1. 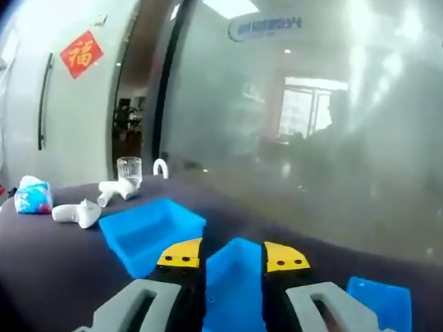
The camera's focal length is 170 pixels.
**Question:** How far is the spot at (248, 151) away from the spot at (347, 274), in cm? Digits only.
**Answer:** 37.5

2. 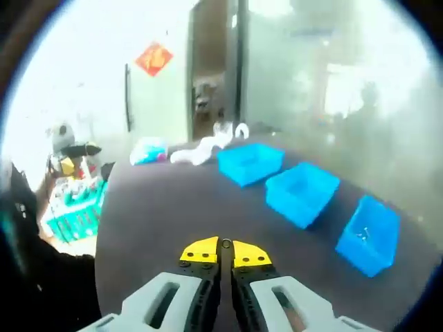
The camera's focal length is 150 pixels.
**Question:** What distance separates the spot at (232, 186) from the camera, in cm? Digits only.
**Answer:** 35.7

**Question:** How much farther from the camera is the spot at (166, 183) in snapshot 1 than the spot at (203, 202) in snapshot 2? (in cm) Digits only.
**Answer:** 26.9

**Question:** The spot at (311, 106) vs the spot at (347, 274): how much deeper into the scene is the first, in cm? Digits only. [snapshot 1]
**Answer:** 11.7

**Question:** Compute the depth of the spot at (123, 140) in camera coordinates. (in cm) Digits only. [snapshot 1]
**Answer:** 139.3

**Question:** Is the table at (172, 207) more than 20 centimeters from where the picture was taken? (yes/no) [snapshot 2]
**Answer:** Yes

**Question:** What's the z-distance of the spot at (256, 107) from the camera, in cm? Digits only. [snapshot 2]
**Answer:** 70.0

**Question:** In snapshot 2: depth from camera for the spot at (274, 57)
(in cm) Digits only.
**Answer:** 49.8

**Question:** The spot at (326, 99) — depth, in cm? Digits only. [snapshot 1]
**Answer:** 30.3

